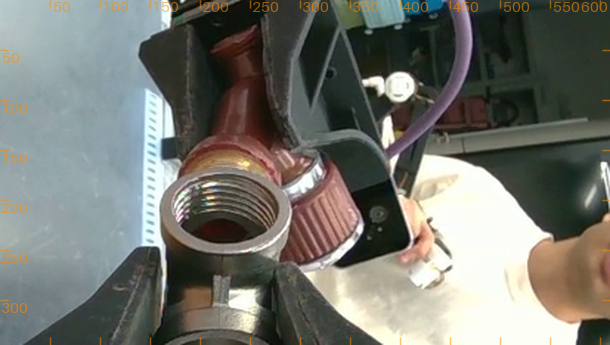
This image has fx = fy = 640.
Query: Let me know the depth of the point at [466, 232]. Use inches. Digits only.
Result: 42.6
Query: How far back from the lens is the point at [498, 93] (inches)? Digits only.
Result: 178.2
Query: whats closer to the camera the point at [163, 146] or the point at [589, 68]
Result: point at [163, 146]
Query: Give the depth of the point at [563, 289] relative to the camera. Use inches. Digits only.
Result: 40.8
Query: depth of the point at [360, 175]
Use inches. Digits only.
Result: 10.9
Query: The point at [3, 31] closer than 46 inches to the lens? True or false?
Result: true
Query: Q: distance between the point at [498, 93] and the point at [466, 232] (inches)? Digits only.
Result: 143.7
